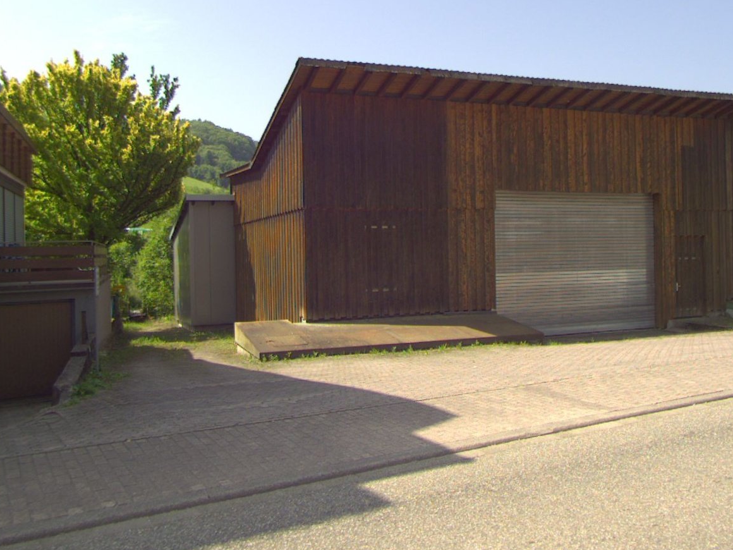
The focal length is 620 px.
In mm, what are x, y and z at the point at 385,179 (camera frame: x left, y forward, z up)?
(-488, 17059, 2516)

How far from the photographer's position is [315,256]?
16.4 meters

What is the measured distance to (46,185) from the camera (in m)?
23.2

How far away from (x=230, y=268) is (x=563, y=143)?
13.6 metres

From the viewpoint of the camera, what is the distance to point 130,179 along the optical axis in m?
22.6

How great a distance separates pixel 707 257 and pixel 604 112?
20.4 ft

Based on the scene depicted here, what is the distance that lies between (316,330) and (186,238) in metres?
11.8

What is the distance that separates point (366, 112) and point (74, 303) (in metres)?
8.76

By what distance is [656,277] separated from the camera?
20959 millimetres

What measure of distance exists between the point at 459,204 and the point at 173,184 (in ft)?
47.0

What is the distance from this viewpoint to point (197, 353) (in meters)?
14.8

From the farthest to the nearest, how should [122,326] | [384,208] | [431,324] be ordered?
[122,326], [384,208], [431,324]

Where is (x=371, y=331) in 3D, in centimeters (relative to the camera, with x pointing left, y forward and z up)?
(-10, 1529, -131)

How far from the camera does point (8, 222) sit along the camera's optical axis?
1679 centimetres

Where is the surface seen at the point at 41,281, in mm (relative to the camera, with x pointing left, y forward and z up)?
(7030, 13072, -126)

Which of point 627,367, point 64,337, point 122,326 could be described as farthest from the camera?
point 122,326

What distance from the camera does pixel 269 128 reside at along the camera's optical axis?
60.7ft

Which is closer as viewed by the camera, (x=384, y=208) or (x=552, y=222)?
(x=384, y=208)

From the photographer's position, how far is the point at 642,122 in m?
20.5

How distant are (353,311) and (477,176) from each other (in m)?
5.28

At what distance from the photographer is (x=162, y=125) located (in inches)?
897

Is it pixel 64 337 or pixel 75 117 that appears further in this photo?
pixel 75 117

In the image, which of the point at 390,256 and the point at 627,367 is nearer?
the point at 627,367
